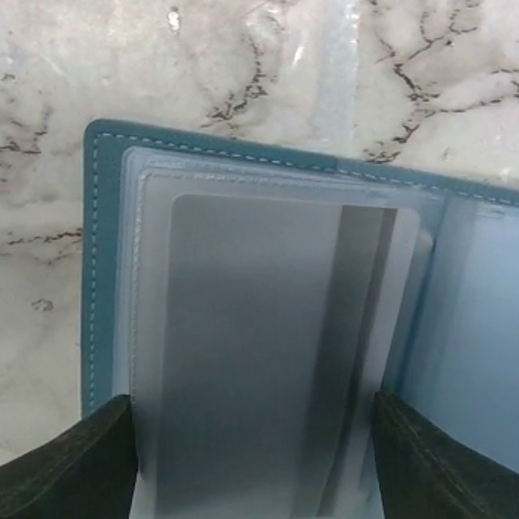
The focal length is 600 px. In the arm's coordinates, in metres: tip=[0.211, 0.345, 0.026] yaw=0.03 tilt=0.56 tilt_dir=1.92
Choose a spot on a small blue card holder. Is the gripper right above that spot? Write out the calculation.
Small blue card holder: at (269, 286)
Spot straight below the gripper: (257, 409)
Offset right in the image ≈ 0.005 m
Offset up in the image ≈ 0.033 m
Image right, in the arm's axes = (cos(yaw), sin(yaw)) = (cos(0.03), sin(0.03)) = (1.000, 0.030)
Image up, in the arm's axes = (-sin(yaw), cos(yaw)) = (-0.030, 1.000)
Move = offset right × image right + offset up × image up = 0.005 × (1.000, 0.030) + 0.033 × (-0.030, 1.000) = (0.004, 0.033) m
Goal = tip + move = (0.211, 0.345) + (0.004, 0.033) = (0.215, 0.378) m
Length of the move = √(0.004² + 0.033²) = 0.033 m
Lined up (within 0.02 m)? 0.033 ≥ 0.02, so no
